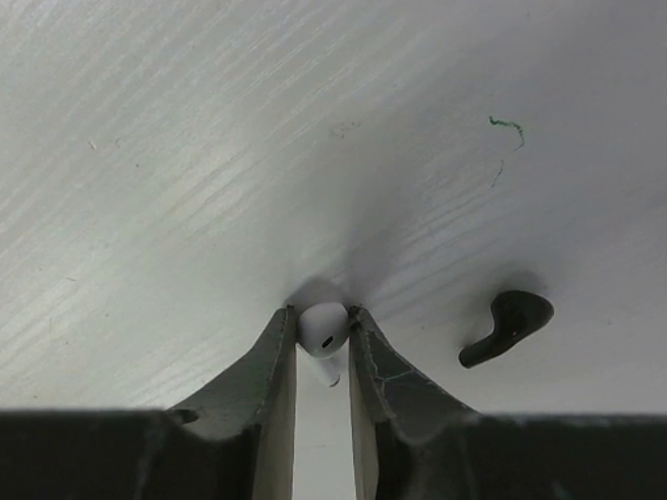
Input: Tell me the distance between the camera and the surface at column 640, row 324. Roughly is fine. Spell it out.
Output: six inches
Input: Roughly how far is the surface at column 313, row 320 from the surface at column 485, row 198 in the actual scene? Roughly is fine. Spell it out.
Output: two inches
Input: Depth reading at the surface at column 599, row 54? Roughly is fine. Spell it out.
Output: four inches
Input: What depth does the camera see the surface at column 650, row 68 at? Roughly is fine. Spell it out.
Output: four inches
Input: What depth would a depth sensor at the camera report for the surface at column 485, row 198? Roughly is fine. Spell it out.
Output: five inches
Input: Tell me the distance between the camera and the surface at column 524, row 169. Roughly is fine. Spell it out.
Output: five inches
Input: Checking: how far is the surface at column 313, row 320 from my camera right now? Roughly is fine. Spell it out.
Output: six inches
